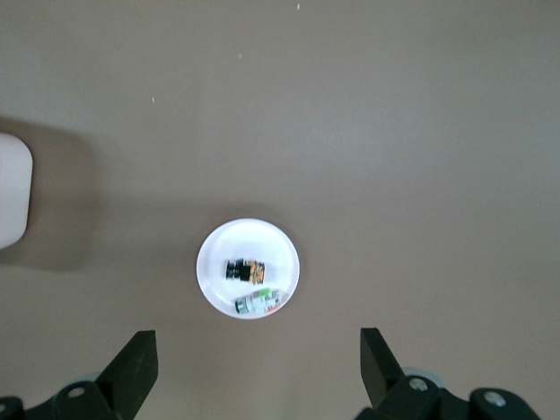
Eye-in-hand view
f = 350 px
Operator: Check whether point 138,32 lies at a greater depth than point 11,406.
Robot: yes
Operator: What distance is point 22,261 from the camera at? I need it in cm.
Robot: Point 22,261 sits about 63 centimeters away.
Operator: Which lies at a shorter distance from the camera: point 60,61 or point 453,398?
Robot: Looks like point 453,398.
Operator: Estimate the camera's range to point 271,176. I need it in cm.
Robot: Estimated at 62 centimeters.
Operator: For this image, is point 329,267 less than 40 centimeters away from the camera?
Robot: no
Operator: What distance separates point 453,398 from point 329,267? I need it in cm.
Robot: Somewhere around 54 centimeters.
